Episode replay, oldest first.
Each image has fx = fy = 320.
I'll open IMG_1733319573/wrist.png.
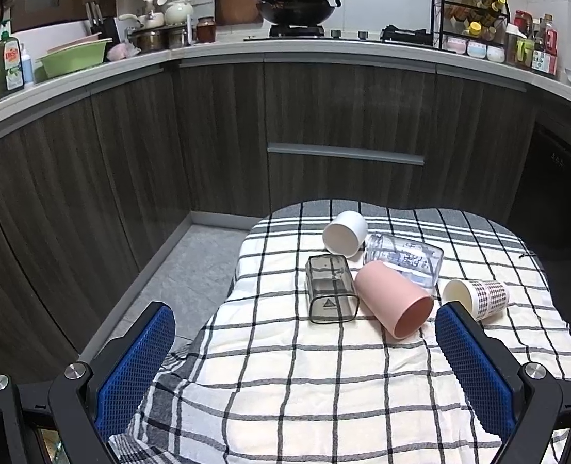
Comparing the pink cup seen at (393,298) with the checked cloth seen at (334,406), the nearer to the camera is the checked cloth.
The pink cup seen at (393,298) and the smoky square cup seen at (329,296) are 114 millimeters apart.
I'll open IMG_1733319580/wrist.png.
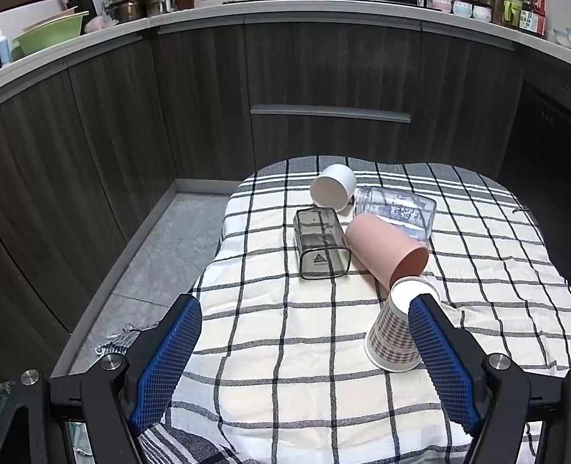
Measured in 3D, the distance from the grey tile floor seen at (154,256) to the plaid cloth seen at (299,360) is 982 millimeters.
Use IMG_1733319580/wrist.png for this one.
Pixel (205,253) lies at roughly 1182 millimeters from the camera.
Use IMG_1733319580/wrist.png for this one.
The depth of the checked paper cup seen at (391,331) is 291 millimeters.
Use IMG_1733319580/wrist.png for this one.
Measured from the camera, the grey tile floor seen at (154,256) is 1166 millimeters away.
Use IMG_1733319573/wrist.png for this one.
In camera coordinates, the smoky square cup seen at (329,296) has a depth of 478 millimeters.
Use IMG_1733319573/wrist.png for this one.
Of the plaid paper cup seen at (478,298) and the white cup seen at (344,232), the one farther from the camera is the white cup.
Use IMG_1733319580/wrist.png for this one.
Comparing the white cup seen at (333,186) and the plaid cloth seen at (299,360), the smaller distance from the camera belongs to the plaid cloth.
